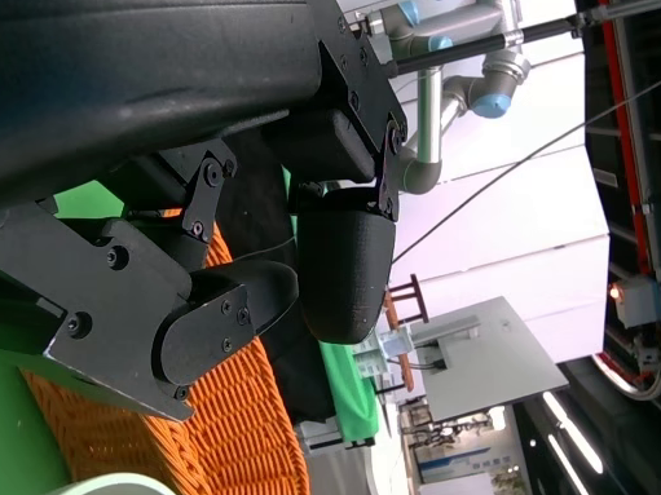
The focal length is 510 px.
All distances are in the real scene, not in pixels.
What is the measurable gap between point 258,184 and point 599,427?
5286 mm

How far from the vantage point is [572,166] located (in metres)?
1.990

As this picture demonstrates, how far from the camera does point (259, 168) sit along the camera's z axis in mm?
864

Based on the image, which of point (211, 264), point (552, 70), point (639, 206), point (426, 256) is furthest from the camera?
point (639, 206)

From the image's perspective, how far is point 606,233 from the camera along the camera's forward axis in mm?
2008

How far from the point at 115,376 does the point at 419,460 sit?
550.0 centimetres

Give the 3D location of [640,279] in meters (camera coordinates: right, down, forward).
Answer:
(2.482, 0.258, 4.016)

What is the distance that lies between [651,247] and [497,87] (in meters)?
3.098

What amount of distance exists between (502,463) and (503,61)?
456.7 cm

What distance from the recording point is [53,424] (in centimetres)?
29.3

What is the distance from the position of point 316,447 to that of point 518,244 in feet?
4.420

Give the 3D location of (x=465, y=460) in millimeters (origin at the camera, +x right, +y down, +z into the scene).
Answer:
(1334, 2117, 5067)

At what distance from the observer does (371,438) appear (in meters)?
1.013

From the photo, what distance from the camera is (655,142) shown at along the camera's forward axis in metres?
3.671

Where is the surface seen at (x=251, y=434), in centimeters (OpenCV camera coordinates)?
(-6.9, 16.4, 44.9)

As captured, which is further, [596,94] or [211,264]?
[596,94]

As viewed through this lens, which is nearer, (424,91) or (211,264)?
(211,264)

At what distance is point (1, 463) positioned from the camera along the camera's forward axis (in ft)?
0.859

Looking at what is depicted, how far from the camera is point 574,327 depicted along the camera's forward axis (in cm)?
226.5

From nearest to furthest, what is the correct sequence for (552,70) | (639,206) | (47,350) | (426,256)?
1. (47,350)
2. (552,70)
3. (426,256)
4. (639,206)

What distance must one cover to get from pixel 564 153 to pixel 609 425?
3850 mm

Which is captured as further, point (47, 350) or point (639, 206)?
point (639, 206)

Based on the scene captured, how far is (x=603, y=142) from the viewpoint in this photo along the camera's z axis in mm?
4306
